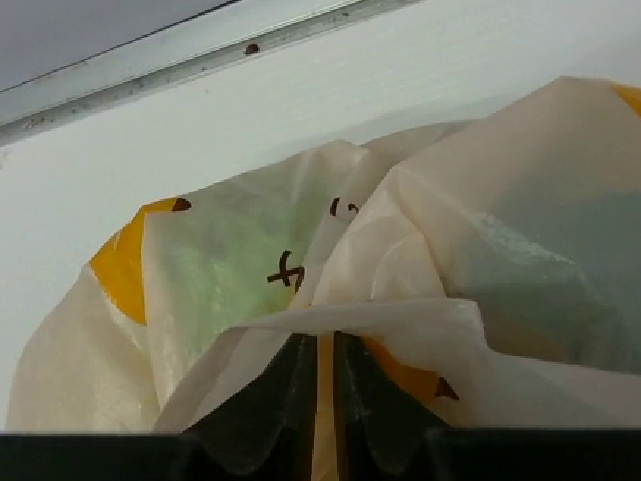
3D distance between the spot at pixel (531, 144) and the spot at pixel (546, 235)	2.7 cm.
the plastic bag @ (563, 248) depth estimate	15.2 cm.
